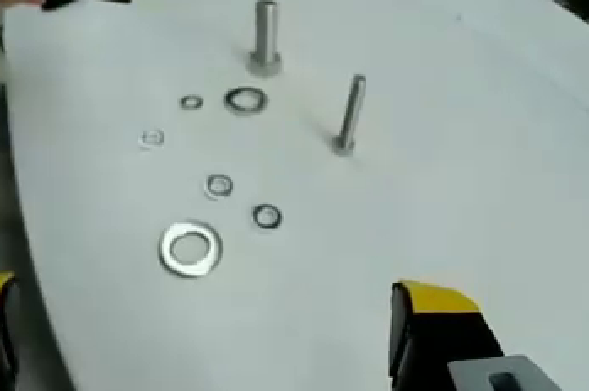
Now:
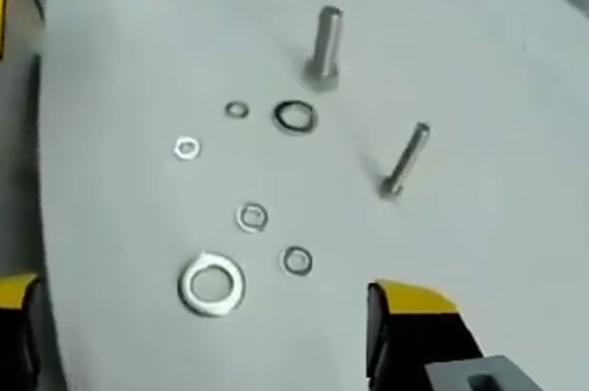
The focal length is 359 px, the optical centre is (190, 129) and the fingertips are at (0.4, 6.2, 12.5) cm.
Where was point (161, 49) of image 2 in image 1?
[118, 59]
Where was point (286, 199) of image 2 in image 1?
[247, 167]
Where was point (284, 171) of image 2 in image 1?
[242, 145]
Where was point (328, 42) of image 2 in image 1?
[267, 32]
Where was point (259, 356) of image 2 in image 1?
[245, 308]
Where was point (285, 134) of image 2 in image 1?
[238, 116]
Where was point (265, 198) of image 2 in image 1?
[228, 169]
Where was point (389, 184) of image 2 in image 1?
[340, 141]
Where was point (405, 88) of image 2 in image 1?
[346, 62]
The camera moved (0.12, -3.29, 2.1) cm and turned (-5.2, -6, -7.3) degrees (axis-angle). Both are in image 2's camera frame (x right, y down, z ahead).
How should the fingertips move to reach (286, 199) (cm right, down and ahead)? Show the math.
In image 1: (247, 167)
Lens distortion: small
Without the rotation = (247, 167) rotated by (5.2, 6, 7.3) degrees = (282, 144)
Shift in y = 144 - 199 = -55 px
Pixels from centre = 144 - 129 = 15 px
Depth = (focal length * move down - pixels from centre * move ahead) / shift = (359 * (-3.29) - 15 * 2.1) / (-55) = (-1181.11 - 31.5) / (-55) = -1212.61 / (-55) = 22.0 cm
Right of the camera ≈ 6.1 cm
Down from the camera ≈ 4.5 cm
From the fingertips = (right, down, depth) - fingertips = (6.1, 4.5, 22.0) - (0.4, 6.2, 12.5) = (5.7, -1.7, 9.5) cm
Would the fingertips close on that exact spot? no
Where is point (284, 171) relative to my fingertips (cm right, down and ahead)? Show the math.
In image 1: (242, 145)
Lens distortion: small
Without the rotation = (242, 145) rotated by (5.2, 6, 7.3) degrees = (281, 121)
Shift in y = 121 - 171 = -50 px
Pixels from centre = 121 - 129 = -8 px
Depth = (focal length * move down - pixels from centre * move ahead) / shift = (359 * (-3.29) - (-8) * 2.1) / (-50) = (-1181.11 - (-16.8)) / (-50) = -1164.31 / (-50) = 23.3 cm
Right of the camera ≈ 6.3 cm
Down from the camera ≈ 2.8 cm
From the fingertips = (right, down, depth) - fingertips = (6.3, 2.8, 23.3) - (0.4, 6.2, 12.5) = (5.9, -3.4, 10.8) cm
Would the fingertips close on that exact spot? no
